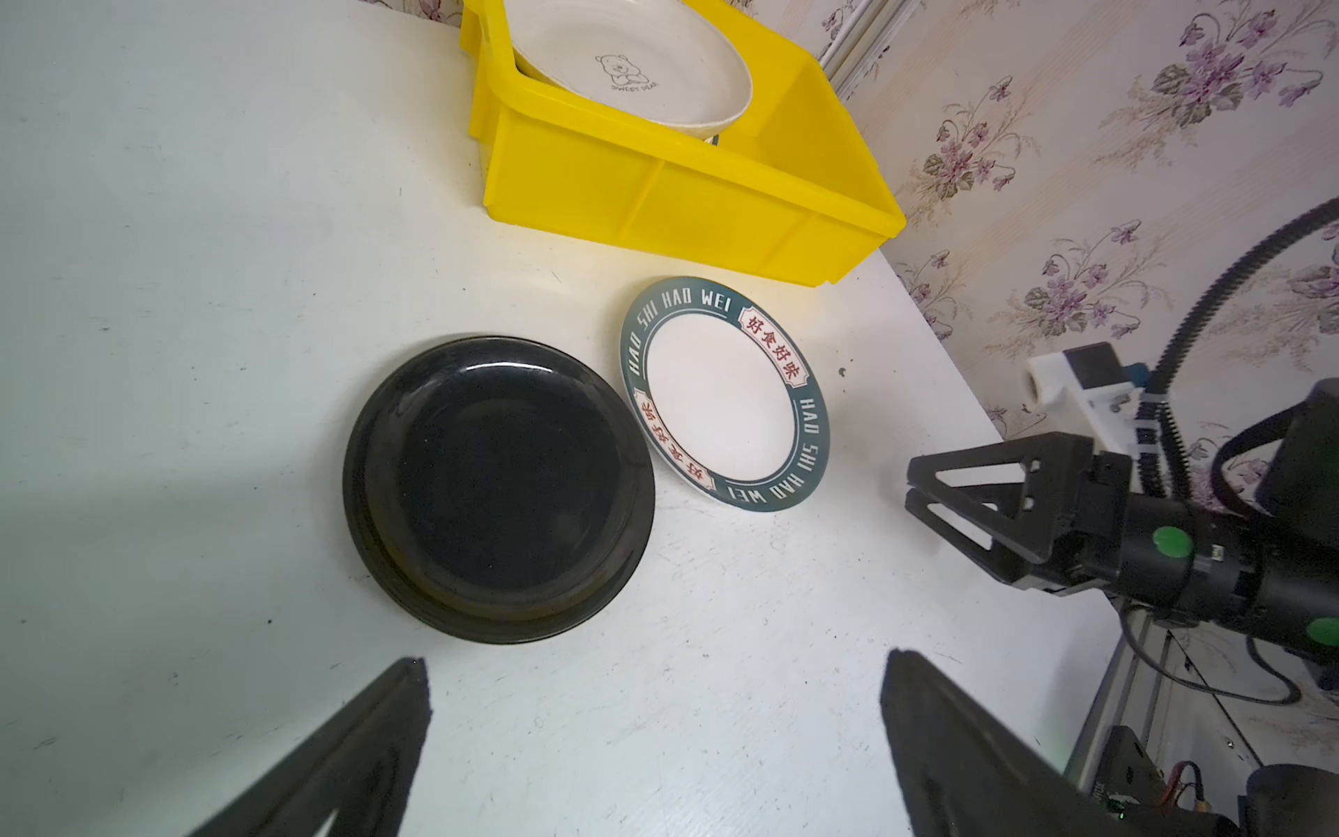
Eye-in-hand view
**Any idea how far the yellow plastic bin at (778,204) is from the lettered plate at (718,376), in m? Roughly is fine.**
Roughly 0.13 m

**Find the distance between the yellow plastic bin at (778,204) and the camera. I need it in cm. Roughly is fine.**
Roughly 37 cm

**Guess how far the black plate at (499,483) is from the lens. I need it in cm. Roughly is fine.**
Roughly 24 cm

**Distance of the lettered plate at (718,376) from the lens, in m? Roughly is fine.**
Roughly 0.36 m

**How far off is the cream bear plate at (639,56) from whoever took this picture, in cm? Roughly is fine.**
Roughly 39 cm

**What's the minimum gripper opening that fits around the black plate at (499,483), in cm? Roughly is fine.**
Roughly 15 cm

